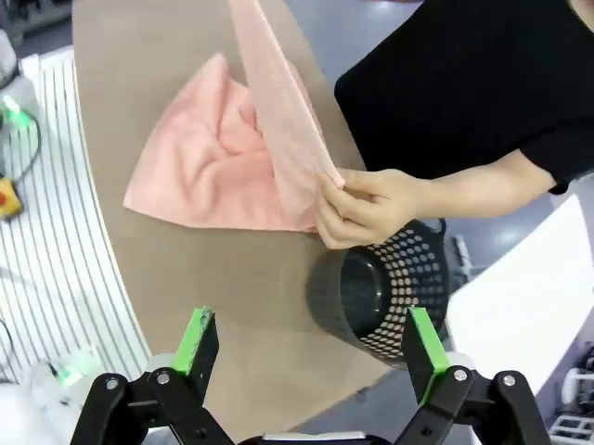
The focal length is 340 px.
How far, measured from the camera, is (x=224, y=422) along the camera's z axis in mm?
577

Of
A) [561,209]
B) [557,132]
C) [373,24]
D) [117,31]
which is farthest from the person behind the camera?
[373,24]

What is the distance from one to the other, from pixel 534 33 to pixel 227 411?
87.7 cm

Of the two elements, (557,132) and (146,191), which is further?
(146,191)

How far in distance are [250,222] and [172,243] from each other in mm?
162

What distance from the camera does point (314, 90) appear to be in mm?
797

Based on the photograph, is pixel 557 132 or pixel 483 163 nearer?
pixel 557 132

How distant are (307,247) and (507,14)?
23.64 inches

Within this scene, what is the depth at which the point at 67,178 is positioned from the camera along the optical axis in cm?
67.1

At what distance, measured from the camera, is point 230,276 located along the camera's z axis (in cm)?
63.9

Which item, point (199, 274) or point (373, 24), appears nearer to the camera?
point (199, 274)

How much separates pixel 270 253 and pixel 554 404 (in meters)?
3.385

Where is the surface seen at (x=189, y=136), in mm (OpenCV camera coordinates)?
(-227, -192, 658)

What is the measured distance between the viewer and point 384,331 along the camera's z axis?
673 millimetres

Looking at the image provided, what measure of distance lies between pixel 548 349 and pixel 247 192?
1.267 meters

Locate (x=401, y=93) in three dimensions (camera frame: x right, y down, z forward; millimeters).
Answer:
(218, -289, 653)

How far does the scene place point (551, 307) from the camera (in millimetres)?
1048

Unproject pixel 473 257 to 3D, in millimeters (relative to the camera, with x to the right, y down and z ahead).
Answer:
(1244, 202, 2163)

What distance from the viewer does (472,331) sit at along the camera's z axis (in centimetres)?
85.6

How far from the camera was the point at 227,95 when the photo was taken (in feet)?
2.334

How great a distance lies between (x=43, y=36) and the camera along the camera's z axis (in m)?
1.227

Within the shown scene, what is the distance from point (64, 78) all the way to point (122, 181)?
0.455 meters

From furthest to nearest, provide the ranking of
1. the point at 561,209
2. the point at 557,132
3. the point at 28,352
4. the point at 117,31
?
the point at 561,209 → the point at 117,31 → the point at 28,352 → the point at 557,132
